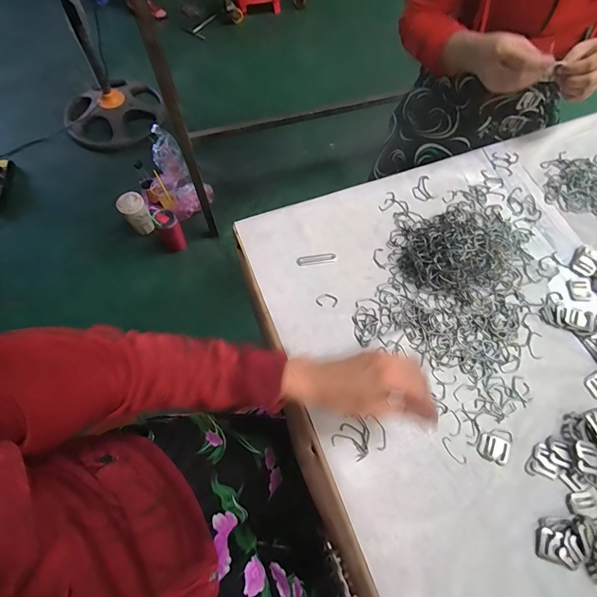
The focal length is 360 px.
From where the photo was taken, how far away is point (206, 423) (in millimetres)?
576

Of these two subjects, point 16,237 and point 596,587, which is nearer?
point 596,587

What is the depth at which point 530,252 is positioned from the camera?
21.91 inches

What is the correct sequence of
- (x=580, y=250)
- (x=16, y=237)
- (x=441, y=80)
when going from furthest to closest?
1. (x=16, y=237)
2. (x=441, y=80)
3. (x=580, y=250)

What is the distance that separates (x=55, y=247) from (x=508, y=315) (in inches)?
63.12

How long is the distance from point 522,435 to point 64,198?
178.5 cm

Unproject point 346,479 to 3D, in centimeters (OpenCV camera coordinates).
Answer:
(5.6, 21.2, 42.4)

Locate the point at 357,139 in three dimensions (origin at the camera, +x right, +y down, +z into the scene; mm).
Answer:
(280, -762, 1732)

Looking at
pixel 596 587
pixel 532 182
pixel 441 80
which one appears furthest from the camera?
pixel 441 80

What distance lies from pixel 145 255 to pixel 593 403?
4.776 feet

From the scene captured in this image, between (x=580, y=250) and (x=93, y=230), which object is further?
(x=93, y=230)

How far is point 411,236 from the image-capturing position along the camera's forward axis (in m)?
0.564

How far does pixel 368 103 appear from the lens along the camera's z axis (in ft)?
4.673

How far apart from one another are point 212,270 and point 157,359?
44.63 inches

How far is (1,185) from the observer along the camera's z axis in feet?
4.896

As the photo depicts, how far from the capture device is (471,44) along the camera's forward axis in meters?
0.574

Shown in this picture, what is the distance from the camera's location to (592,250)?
1.815 feet

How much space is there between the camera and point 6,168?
154.6 centimetres

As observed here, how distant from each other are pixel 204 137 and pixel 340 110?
0.533 metres

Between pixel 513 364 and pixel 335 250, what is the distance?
290mm

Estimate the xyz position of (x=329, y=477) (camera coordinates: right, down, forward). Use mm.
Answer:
(37, 211, 428)

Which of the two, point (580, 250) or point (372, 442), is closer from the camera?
point (372, 442)

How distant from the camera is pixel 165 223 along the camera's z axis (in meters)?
1.304
